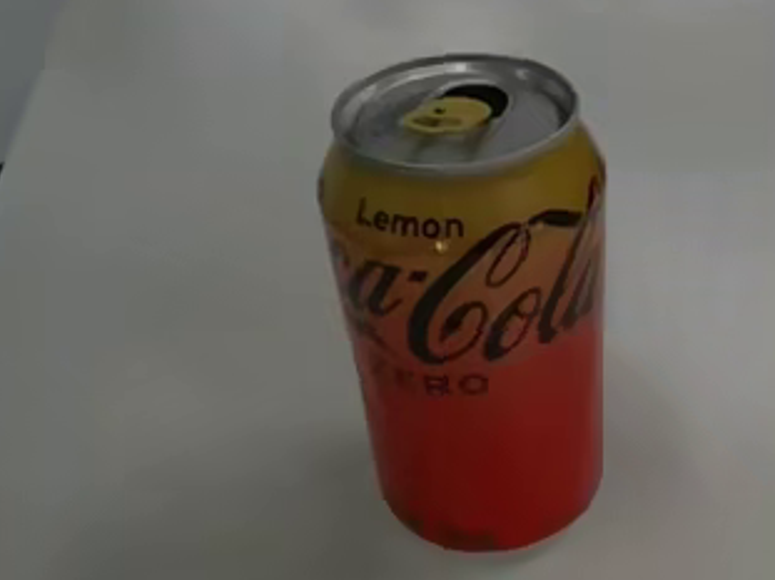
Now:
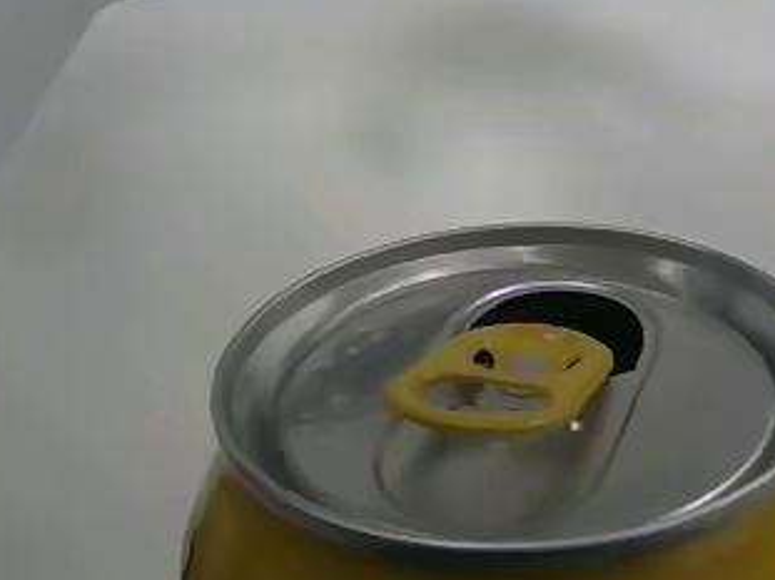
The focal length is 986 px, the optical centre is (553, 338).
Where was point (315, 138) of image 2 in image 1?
out of view
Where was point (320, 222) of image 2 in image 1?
[331, 55]
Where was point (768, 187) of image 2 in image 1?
[680, 42]
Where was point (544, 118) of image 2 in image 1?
out of view
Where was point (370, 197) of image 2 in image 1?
[369, 38]
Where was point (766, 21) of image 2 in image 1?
out of view
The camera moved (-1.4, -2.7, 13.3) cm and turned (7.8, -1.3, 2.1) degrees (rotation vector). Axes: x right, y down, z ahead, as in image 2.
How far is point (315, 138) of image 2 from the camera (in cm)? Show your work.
In image 1: out of view, so can't triangulate
Depth ≈ 48.7 cm
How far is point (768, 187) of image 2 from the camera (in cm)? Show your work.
In image 1: (680, 42)
Lens distortion: small
Corrected for the turn = (680, 42) rotated by (-7.8, 1.3, -2.1) degrees = (690, 178)
Disparity in x = 690 − 768 = -78 px
Pixels from centre = 690 − 553 = 137 px
Depth = (focal length × move right − pixels from centre × move ahead) ÷ disparity = (986 × (-1.4) − 137 × 13.3) ÷ (-78) = (-1380.4 − 1822.1) ÷ (-78) = -3202.5 ÷ (-78) = 41.1 cm
